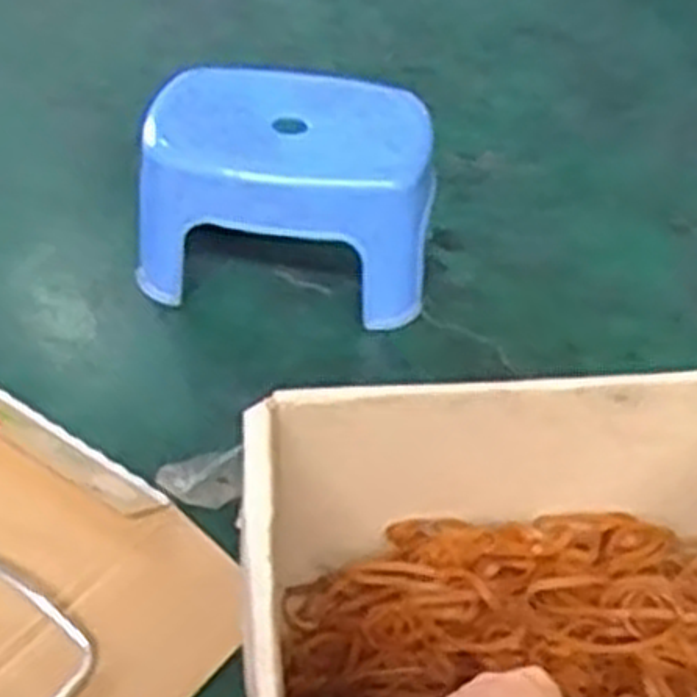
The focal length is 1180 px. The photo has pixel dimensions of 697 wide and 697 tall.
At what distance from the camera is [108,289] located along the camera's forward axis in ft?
3.44

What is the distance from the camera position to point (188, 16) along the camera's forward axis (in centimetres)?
146.5

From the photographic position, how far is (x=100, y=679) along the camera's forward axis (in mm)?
736

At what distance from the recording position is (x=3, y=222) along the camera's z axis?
110.9cm

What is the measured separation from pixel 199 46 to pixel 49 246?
441 millimetres

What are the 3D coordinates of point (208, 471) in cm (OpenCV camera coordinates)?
(-8.2, 7.2, 68.8)

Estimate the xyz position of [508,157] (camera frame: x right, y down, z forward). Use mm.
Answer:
(167, -199, 1231)

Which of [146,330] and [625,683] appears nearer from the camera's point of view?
[625,683]

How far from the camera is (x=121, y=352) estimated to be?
40.15 inches

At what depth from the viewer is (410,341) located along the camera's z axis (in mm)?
1028

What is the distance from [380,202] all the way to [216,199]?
13.6 centimetres

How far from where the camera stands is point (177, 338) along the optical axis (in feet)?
3.34

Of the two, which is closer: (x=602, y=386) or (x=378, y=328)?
(x=602, y=386)

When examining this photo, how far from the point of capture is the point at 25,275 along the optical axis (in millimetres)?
1059

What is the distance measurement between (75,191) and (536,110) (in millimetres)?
506

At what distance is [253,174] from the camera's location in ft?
3.17

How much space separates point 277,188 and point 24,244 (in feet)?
0.88

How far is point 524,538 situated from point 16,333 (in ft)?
1.69

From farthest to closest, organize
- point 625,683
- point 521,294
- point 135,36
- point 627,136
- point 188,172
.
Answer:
point 135,36, point 627,136, point 521,294, point 188,172, point 625,683

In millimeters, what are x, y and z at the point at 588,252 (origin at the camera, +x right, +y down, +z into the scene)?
(230, -92, 1129)

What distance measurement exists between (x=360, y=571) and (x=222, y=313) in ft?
1.20

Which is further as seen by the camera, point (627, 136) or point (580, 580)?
point (627, 136)

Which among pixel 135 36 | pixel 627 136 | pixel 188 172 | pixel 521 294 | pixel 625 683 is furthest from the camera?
pixel 135 36
